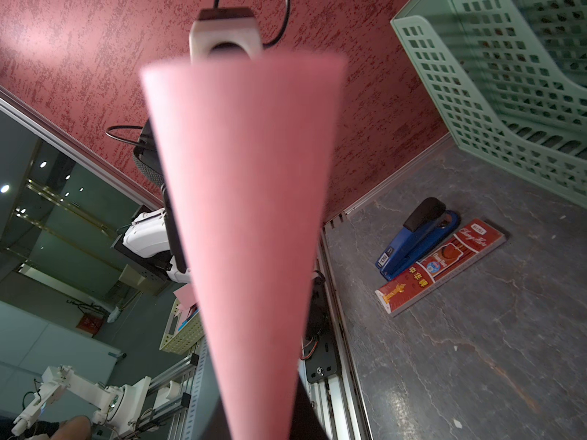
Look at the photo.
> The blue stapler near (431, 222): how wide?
Approximately 5.7 centimetres.
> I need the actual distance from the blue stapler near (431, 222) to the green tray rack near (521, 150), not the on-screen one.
It's about 14.2 centimetres.
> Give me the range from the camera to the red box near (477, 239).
I'd estimate 37.0 centimetres.
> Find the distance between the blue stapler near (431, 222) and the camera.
About 41.5 centimetres.
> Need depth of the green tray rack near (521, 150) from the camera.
I'd say 34.1 centimetres.
